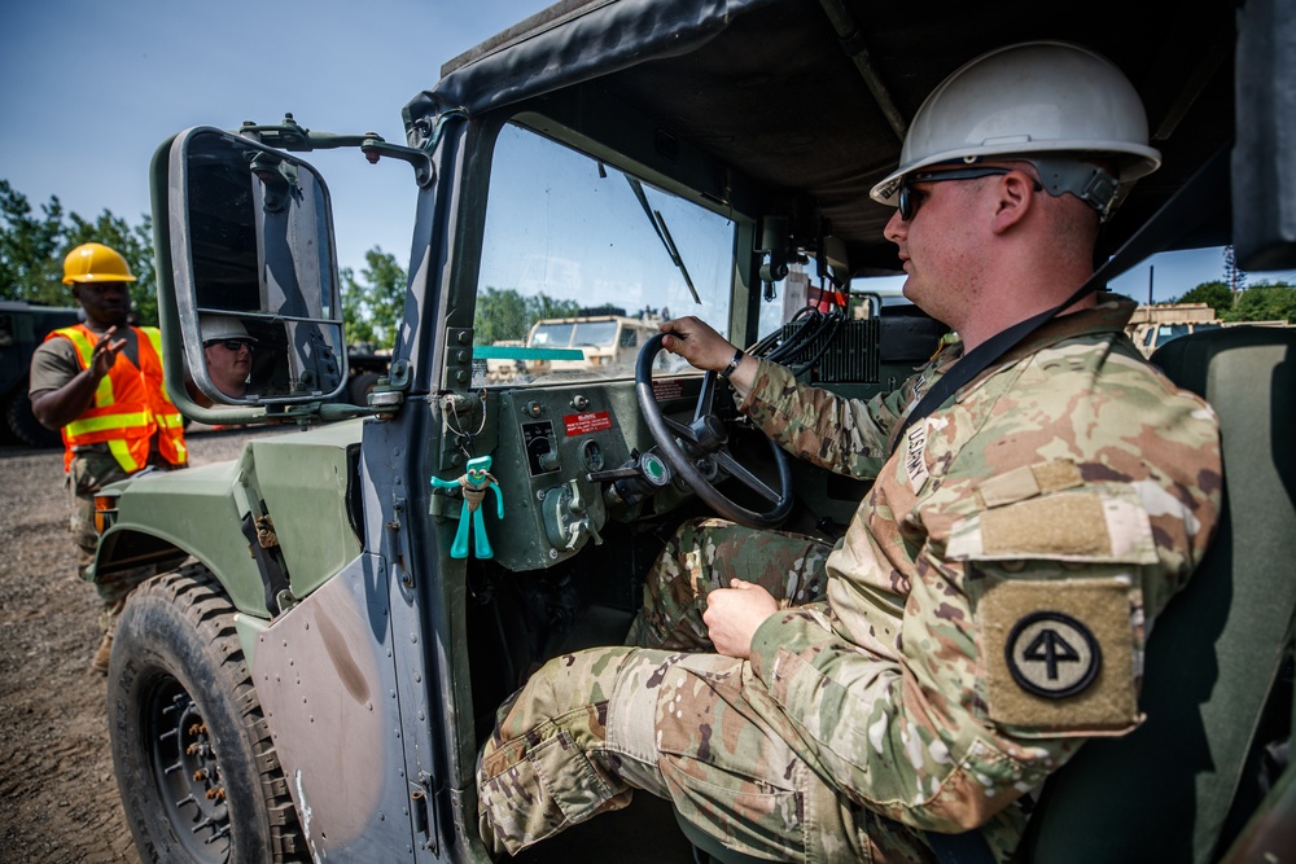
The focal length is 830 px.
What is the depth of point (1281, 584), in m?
0.670
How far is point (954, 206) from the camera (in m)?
0.940
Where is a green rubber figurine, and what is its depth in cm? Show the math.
Position in the image: (473, 507)
Opposite edges: (465, 557), (478, 456)
Apparent size = √((478 − 465)² + (557 − 456)²) = 102 px
True size ≈ 12.5 cm
Distance = focal length × true size ÷ apparent size = 830 × 12.5 ÷ 102 = 101.7 cm
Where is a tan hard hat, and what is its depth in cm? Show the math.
Position in the image: (1029, 114)
Opposite edges: (910, 127), (1141, 101)
Apparent size = √((1141 − 910)² + (127 − 101)²) = 232 px
True size ≈ 25.1 cm
Distance = focal length × true size ÷ apparent size = 830 × 25.1 ÷ 232 = 89.8 cm
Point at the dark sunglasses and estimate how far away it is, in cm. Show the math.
Position in the image: (936, 176)
Opposite edges: (900, 198), (1011, 169)
Apparent size = √((1011 − 900)² + (198 − 169)²) = 115 px
True size ≈ 13.7 cm
Distance = focal length × true size ÷ apparent size = 830 × 13.7 ÷ 115 = 98.9 cm
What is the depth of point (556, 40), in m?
0.904
